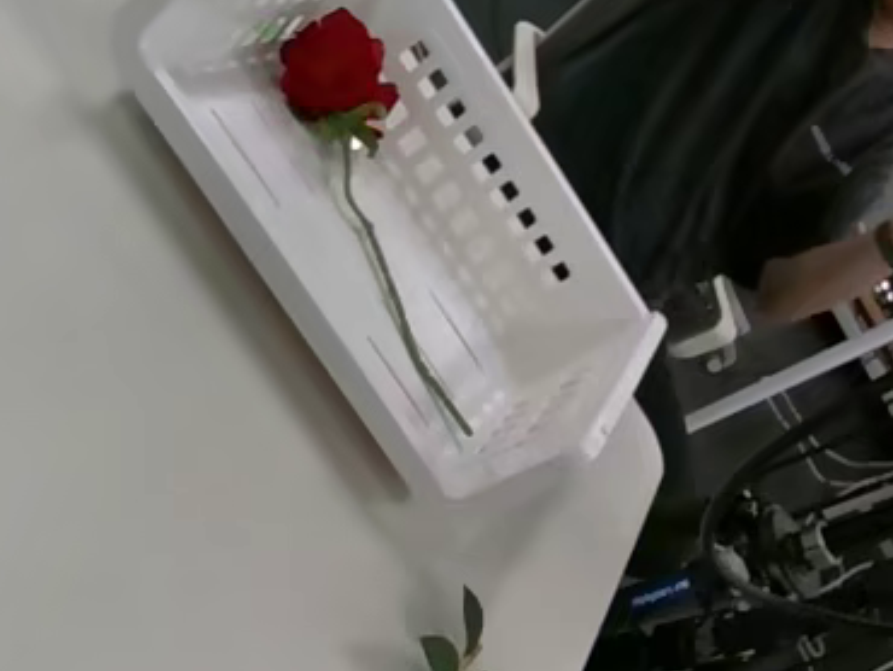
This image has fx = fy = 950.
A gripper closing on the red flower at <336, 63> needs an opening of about 7 centimeters.
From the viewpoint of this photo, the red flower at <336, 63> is 68 centimeters away.
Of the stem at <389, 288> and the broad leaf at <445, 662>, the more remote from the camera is the stem.
